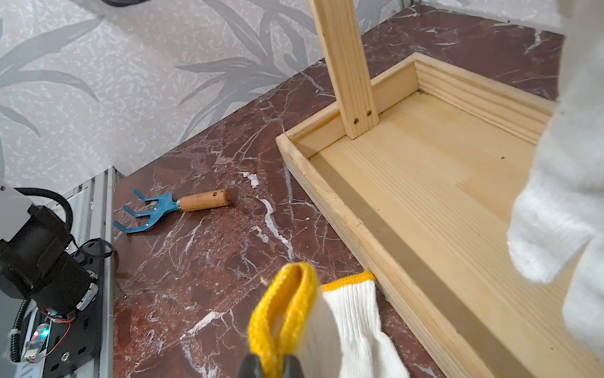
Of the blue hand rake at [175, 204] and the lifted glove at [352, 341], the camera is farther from the blue hand rake.
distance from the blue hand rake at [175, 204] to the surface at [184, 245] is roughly 7.9 cm
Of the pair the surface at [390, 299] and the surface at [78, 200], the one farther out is the surface at [78, 200].
